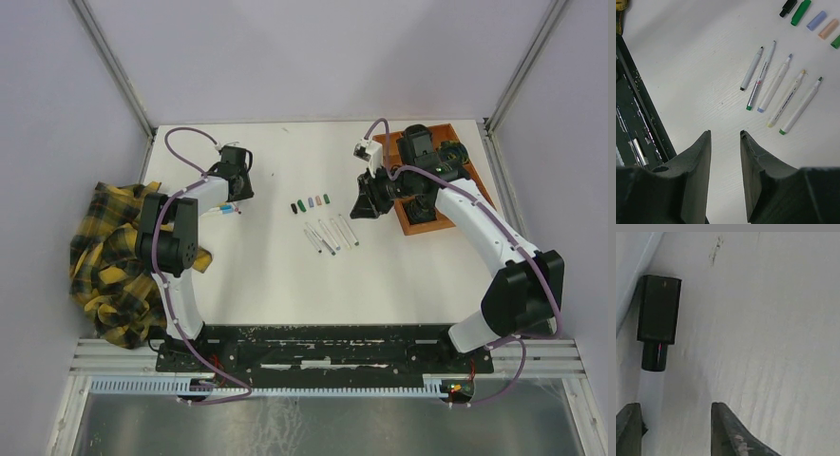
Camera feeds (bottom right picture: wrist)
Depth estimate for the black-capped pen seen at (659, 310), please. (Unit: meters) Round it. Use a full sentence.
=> The depth of the black-capped pen seen at (659, 310) is 0.14 meters.
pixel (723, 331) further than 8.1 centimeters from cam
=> yes
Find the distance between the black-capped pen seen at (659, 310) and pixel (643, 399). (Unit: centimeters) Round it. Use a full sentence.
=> The segment joining the black-capped pen seen at (659, 310) and pixel (643, 399) has a length of 3 centimeters.
